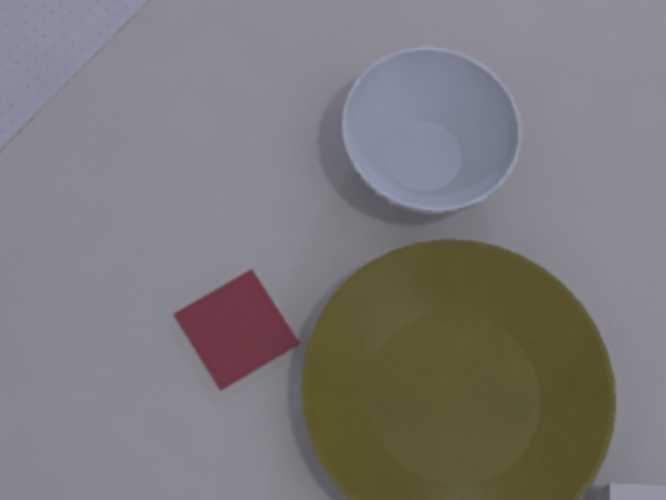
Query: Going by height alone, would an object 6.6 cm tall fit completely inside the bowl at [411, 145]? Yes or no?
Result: No
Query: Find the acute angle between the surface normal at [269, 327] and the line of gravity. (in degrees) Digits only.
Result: 0
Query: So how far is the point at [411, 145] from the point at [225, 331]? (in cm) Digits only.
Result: 16.1
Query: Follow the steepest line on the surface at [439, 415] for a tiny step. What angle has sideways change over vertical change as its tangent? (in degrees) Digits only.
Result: 90
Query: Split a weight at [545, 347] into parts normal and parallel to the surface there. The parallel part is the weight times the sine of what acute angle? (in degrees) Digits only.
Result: 27
